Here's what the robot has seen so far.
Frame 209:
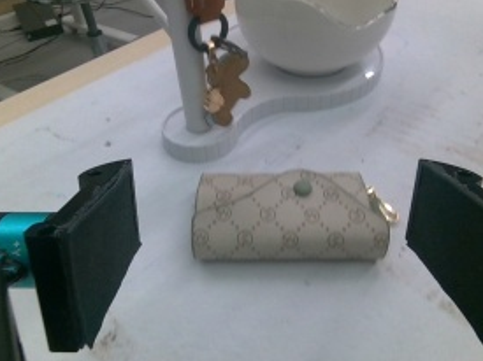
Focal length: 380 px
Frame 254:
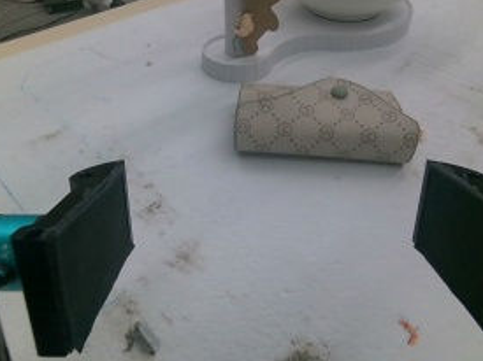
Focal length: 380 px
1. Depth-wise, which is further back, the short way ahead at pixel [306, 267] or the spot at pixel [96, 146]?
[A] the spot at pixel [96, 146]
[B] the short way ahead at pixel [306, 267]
A
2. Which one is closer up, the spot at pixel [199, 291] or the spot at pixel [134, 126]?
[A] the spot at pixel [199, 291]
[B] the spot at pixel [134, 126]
A
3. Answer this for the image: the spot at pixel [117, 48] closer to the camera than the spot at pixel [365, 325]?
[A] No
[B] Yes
A
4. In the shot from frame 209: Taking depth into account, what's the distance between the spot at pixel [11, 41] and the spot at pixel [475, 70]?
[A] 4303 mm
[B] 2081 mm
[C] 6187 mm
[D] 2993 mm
B
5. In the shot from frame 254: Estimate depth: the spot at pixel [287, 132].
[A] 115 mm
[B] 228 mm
B
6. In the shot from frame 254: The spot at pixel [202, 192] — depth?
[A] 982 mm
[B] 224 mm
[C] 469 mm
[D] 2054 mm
B
